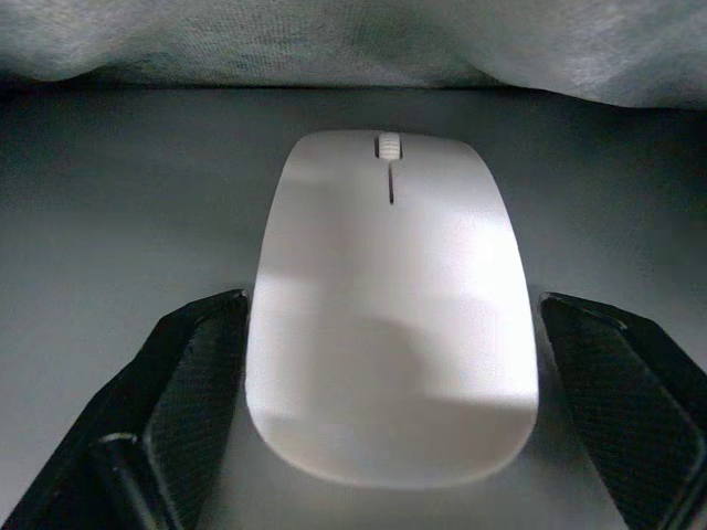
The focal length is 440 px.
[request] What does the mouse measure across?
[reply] 5.6 cm
